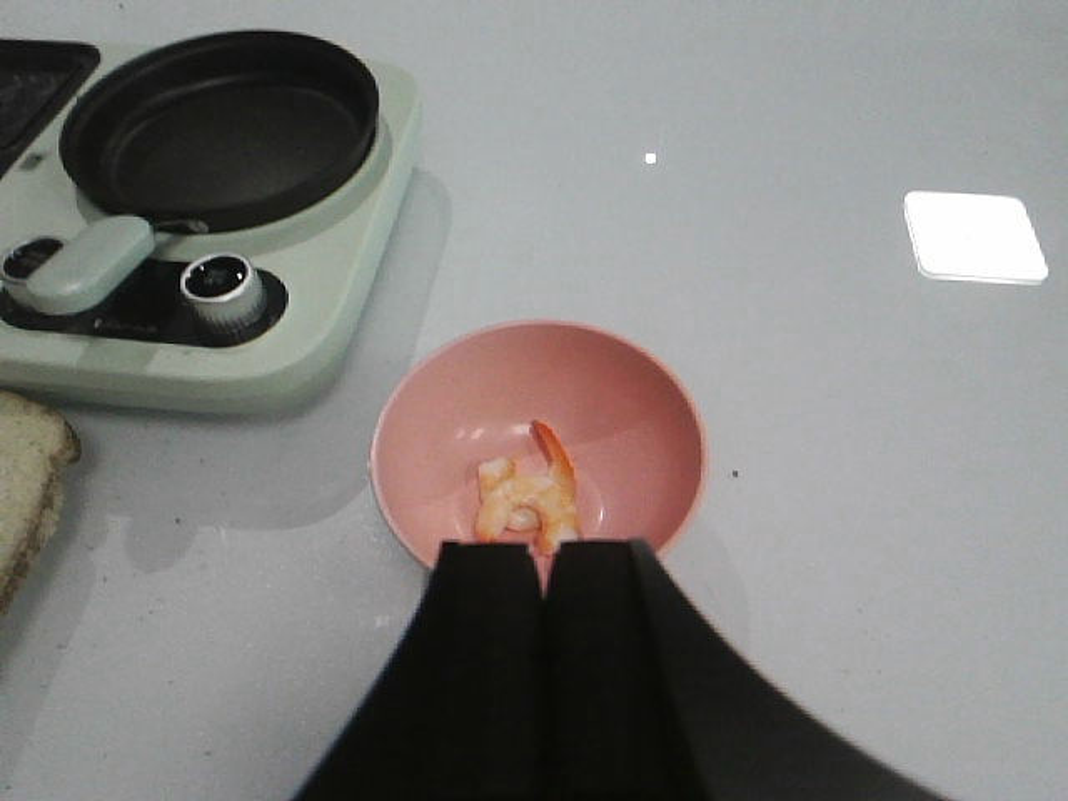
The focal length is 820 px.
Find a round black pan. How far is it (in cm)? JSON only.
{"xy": [224, 132], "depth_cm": 46.9}
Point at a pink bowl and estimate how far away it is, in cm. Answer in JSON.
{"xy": [624, 418], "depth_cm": 37.7}
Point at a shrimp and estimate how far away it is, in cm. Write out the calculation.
Pixel: (518, 501)
Edges: (479, 488), (574, 488)
Size in the image = 574 - 479 = 95 px
Physical size ≈ 4.3 cm
Distance from the camera = focal length · physical size / size in the image = 820 · 4.3 / 95 = 37.1 cm
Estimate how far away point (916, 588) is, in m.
0.35
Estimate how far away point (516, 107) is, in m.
0.57
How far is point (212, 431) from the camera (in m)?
0.41
